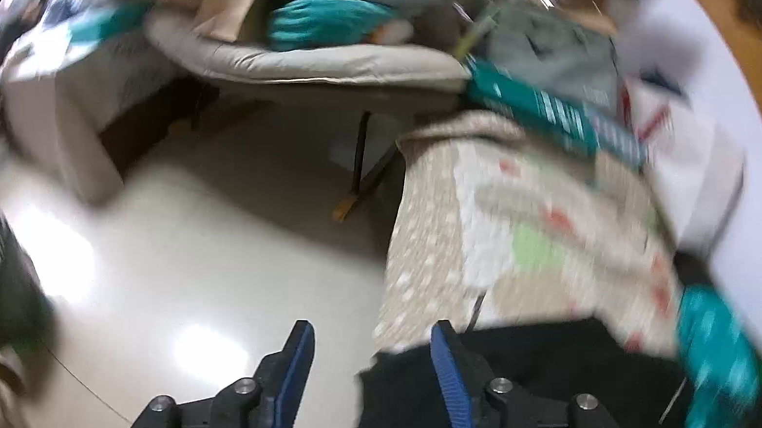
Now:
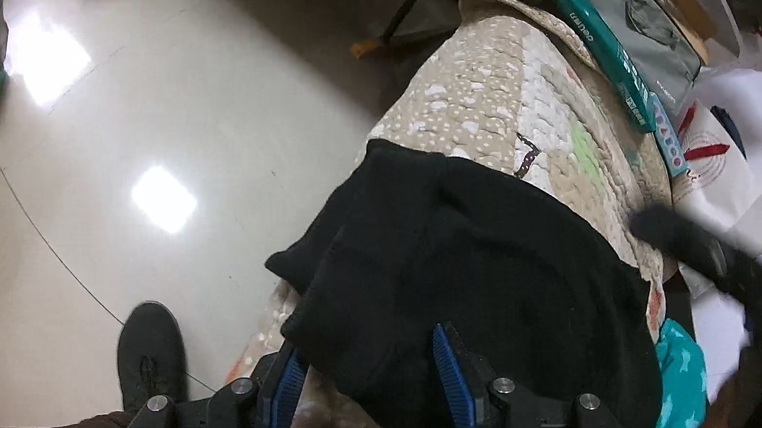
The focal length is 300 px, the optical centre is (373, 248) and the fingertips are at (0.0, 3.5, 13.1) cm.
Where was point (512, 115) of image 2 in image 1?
[458, 276]
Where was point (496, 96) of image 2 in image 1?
[445, 262]
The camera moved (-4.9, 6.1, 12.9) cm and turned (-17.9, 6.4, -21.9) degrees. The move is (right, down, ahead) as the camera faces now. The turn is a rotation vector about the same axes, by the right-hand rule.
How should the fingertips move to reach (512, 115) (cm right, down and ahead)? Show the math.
In image 1: (458, 276)
Lens distortion: too large to triangulate
Depth by eye ≈ 20.2 cm
Right of the camera ≈ 11.0 cm
Down from the camera ≈ -10.5 cm
From the fingertips = (right, down, depth) − fingertips = (11.0, -10.5, 20.2) − (0.0, 3.5, 13.1) = (11.0, -14.0, 7.1) cm
Between the fingers? no
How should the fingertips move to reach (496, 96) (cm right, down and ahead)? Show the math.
In image 1: (445, 262)
Lens distortion: too large to triangulate
Depth by eye ≈ 20.9 cm
Right of the camera ≈ 10.2 cm
Down from the camera ≈ -12.6 cm
From the fingertips = (right, down, depth) − fingertips = (10.2, -12.6, 20.9) − (0.0, 3.5, 13.1) = (10.2, -16.1, 7.8) cm
Between the fingers? no
